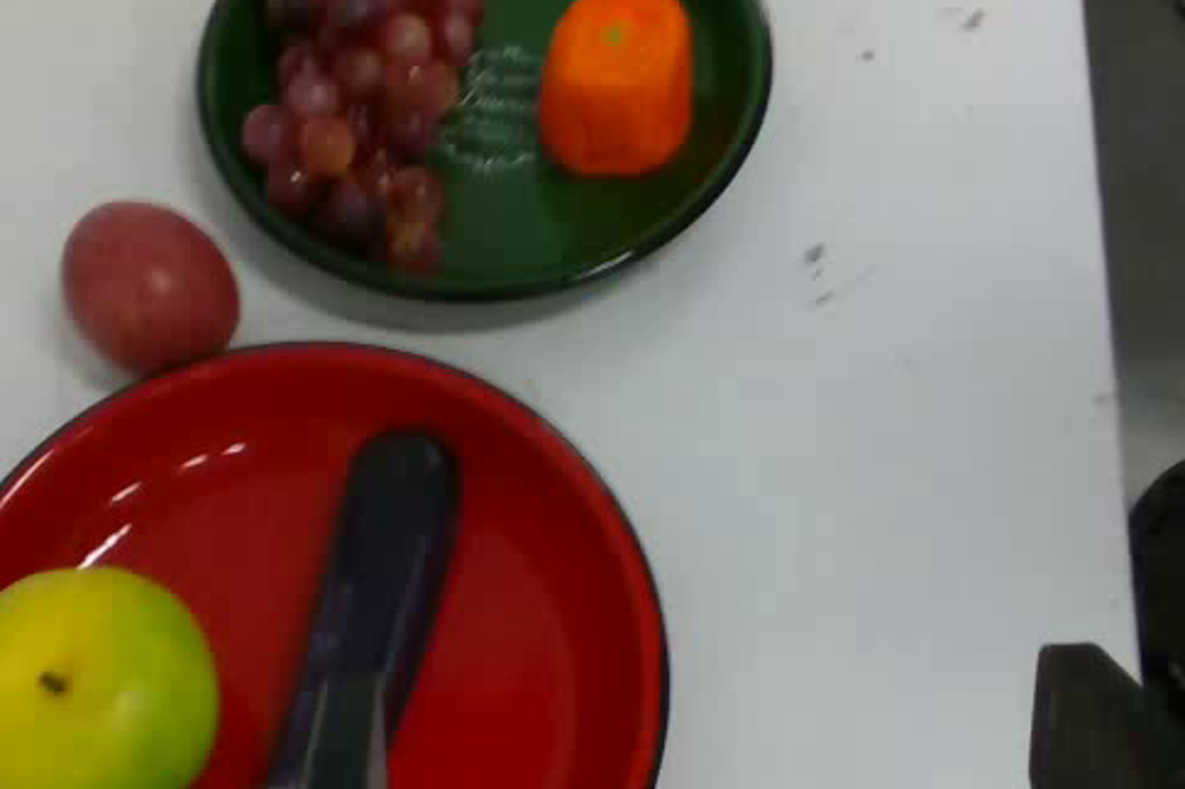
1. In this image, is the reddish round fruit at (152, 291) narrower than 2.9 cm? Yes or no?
no
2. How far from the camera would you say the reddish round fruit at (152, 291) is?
51.3 cm
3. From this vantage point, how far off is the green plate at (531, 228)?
57.0 cm
